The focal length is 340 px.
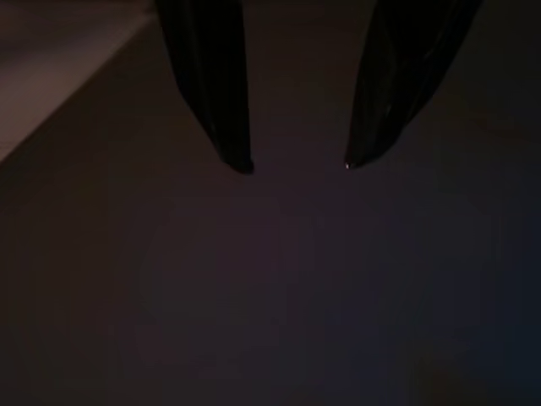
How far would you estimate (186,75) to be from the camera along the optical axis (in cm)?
7.3

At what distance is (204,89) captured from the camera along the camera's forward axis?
2.92 inches
